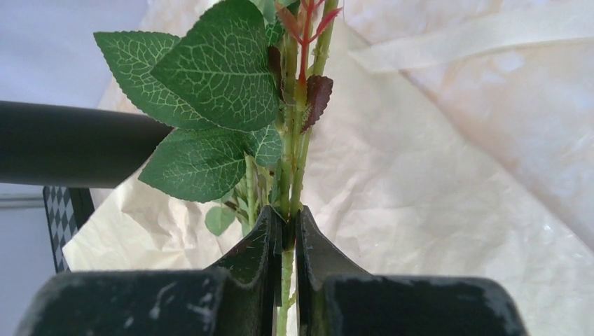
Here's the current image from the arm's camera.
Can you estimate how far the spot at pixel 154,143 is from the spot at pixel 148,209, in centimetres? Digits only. 8.2
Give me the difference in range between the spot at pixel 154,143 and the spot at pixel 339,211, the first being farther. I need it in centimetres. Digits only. 9.0
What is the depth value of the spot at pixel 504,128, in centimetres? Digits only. 18.7
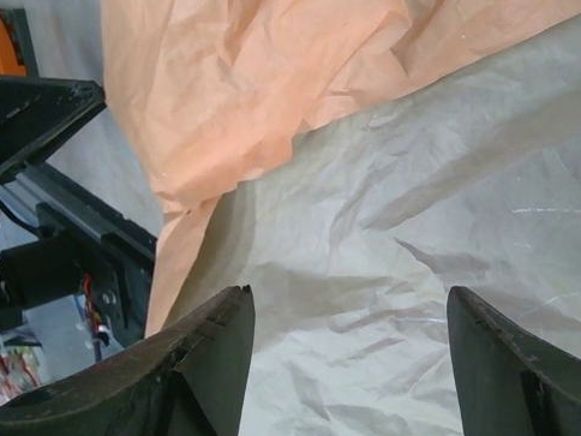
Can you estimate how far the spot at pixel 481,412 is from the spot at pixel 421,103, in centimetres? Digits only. 12.2
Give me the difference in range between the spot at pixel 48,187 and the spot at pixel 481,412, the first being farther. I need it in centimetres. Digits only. 49.1
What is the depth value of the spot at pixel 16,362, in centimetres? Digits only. 97.1
